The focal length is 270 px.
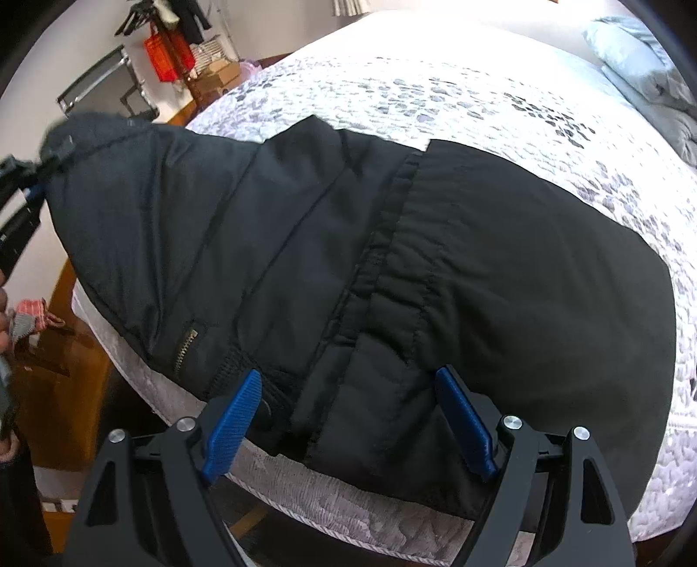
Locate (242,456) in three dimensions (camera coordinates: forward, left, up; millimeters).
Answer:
(148, 72, -109)

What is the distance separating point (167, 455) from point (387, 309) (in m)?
0.103

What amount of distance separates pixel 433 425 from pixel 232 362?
104 mm

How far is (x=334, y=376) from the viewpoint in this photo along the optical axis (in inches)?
4.54

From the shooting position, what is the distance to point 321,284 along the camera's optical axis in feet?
0.447

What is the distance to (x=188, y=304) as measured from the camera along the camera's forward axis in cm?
14.0

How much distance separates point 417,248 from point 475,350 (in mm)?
54

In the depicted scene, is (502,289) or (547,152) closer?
(502,289)

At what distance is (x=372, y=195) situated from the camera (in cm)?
15.4

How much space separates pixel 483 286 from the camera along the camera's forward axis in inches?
4.47

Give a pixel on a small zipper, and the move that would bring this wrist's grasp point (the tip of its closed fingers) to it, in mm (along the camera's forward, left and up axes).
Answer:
[185,344], offset (3, 95, 9)

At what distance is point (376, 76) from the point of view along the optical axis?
1.145 feet

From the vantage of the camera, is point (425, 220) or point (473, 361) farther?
point (425, 220)

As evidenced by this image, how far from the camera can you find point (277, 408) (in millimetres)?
121

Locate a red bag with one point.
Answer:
(163, 57)

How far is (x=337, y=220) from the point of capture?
0.151m

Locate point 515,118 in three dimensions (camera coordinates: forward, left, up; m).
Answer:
(0.262, -0.238, 0.255)

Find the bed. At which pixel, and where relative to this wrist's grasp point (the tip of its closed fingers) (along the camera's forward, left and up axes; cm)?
(479,87), offset (18.5, -22.5, 39.7)

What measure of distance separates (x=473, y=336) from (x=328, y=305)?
7.1cm

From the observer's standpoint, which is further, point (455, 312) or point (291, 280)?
point (291, 280)
